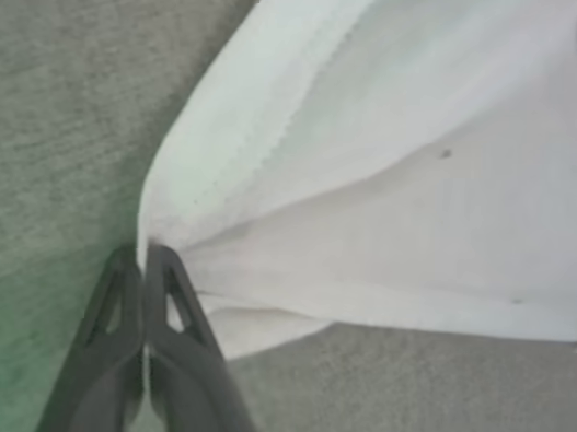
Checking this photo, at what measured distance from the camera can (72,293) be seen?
84 millimetres

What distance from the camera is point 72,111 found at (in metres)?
0.078

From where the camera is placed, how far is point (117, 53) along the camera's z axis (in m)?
0.080

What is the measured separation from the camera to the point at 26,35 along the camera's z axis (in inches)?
2.80

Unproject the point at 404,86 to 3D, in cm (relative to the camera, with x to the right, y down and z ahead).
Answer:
(2.3, -2.6, 11.7)

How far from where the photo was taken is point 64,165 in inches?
3.11

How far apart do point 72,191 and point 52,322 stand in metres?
0.022

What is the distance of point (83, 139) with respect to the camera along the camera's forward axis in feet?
0.263

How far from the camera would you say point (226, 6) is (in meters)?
0.092

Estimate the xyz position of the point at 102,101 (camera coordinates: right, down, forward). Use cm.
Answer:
(-2.9, -1.8, 8.1)

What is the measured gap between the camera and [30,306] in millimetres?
81

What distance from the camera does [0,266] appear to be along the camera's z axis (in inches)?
3.02

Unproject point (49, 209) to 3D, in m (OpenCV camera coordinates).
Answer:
(-0.037, -0.001, 0.079)
